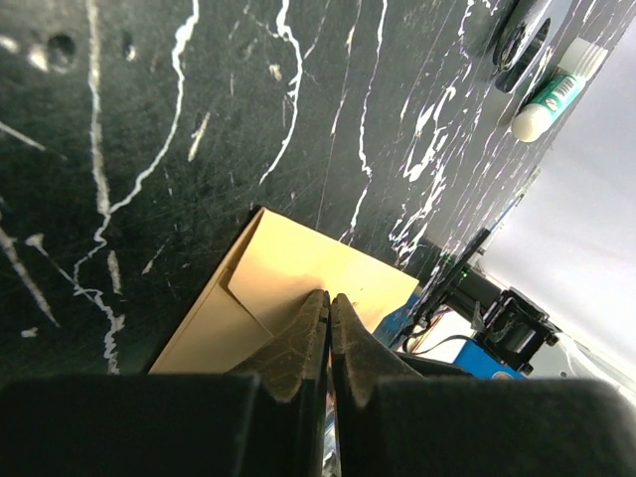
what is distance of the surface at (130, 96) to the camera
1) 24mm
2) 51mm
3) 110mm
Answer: 2
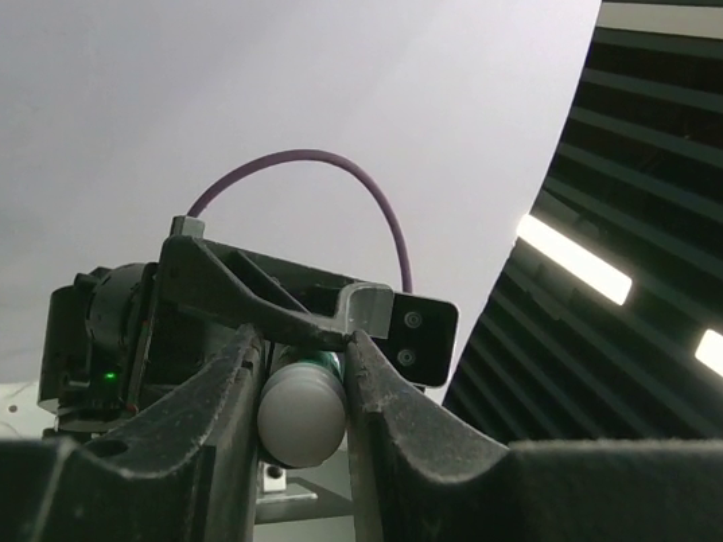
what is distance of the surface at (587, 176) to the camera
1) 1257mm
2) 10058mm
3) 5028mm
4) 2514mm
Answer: 4
